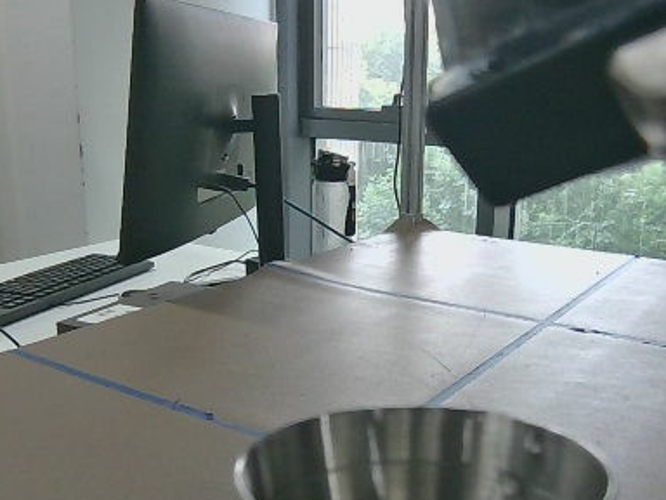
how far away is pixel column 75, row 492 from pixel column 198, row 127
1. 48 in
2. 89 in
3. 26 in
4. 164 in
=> 3
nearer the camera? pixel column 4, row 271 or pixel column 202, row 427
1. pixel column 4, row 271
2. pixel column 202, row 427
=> 2
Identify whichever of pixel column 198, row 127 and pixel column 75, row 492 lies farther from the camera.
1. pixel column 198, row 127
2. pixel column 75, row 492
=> 1
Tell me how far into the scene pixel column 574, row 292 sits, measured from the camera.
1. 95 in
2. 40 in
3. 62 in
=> 2
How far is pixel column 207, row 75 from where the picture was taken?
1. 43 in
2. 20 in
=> 1
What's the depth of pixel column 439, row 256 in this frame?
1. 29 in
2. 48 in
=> 2
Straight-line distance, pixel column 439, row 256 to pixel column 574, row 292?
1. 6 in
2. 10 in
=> 2
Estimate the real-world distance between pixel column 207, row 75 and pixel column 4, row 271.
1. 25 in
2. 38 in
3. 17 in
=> 1
